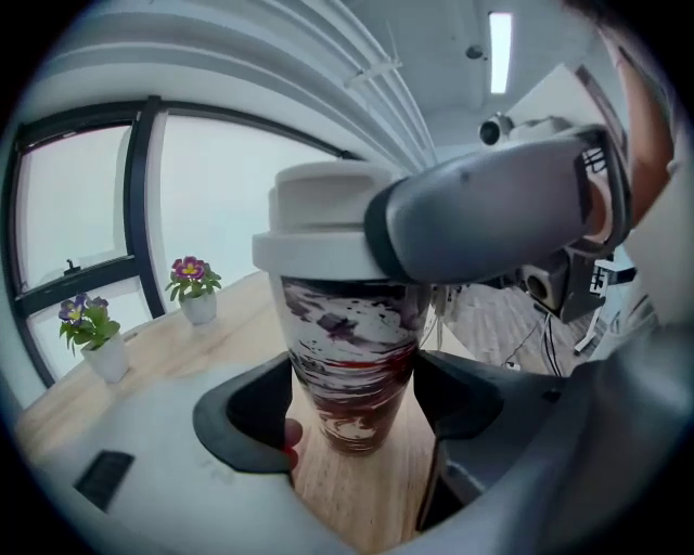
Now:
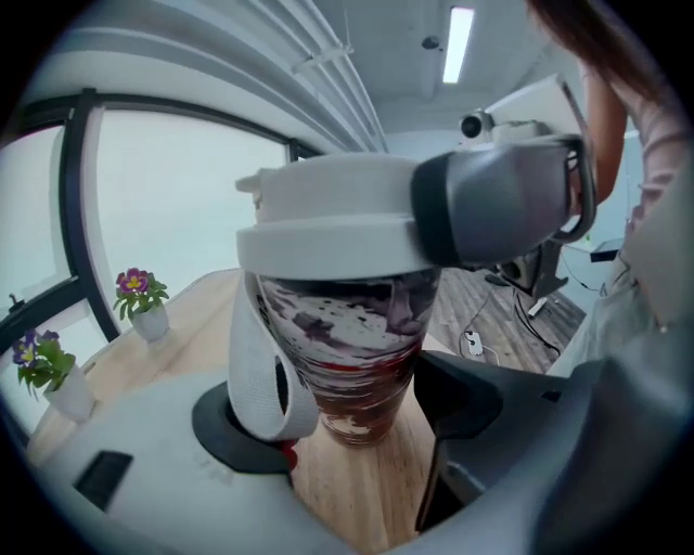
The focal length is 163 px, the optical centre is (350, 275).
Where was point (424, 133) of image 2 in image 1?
[475, 146]
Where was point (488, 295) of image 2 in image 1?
[535, 325]
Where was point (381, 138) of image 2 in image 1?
[431, 151]
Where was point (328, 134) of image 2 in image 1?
[378, 147]
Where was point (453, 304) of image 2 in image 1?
[498, 331]
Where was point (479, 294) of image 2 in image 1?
[526, 323]
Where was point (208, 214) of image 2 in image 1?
[264, 216]
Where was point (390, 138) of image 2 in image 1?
[441, 151]
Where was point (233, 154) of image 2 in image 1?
[289, 163]
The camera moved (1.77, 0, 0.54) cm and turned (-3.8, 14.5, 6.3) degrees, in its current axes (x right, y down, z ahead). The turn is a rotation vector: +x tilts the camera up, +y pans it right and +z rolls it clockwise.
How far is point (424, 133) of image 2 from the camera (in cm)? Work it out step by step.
Match in image 1: (475, 146)
Lens distortion: too large to triangulate
Estimated depth ≈ 224.0 cm
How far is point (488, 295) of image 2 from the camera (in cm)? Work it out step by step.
Match in image 1: (535, 325)
Lens distortion: too large to triangulate
Estimated depth ≈ 162.0 cm
